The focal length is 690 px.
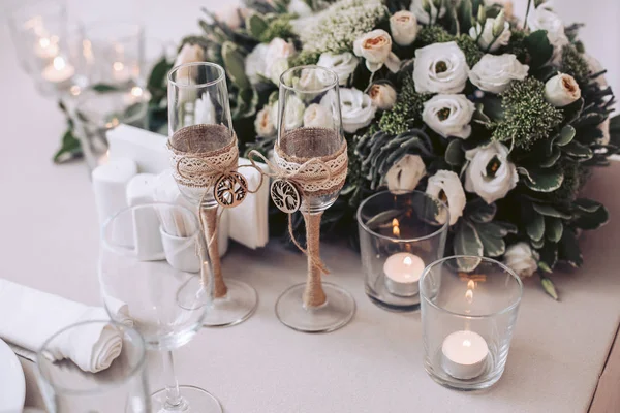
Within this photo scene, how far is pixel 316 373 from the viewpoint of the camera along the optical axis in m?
0.88

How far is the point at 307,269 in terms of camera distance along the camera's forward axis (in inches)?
42.0

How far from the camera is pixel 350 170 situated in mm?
1045

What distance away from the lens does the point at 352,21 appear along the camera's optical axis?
3.47 feet

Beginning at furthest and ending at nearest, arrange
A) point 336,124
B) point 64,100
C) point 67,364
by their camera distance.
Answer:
1. point 64,100
2. point 336,124
3. point 67,364

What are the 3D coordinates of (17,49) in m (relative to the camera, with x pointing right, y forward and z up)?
(-0.68, 1.59, 0.36)

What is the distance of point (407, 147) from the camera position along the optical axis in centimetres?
98

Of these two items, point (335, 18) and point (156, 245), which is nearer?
point (156, 245)

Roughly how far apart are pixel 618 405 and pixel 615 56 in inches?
55.9

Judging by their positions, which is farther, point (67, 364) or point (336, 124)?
point (336, 124)

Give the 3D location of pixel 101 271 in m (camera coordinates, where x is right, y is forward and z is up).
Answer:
(-0.22, 0.72, -0.07)

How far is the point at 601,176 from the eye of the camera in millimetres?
1227

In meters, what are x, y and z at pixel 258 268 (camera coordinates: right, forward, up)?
(-0.08, 1.08, -0.10)

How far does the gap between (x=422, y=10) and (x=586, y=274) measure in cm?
48

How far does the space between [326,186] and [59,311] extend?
373 mm

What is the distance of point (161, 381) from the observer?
87 centimetres

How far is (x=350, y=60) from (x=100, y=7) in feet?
5.06

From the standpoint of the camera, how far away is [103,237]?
2.35ft

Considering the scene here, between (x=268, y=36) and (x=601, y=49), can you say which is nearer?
(x=268, y=36)

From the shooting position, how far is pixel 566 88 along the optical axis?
0.96 metres

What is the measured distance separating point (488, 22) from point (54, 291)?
751mm

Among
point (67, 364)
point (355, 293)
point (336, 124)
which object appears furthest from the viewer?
point (355, 293)

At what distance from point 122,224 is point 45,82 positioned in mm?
1000
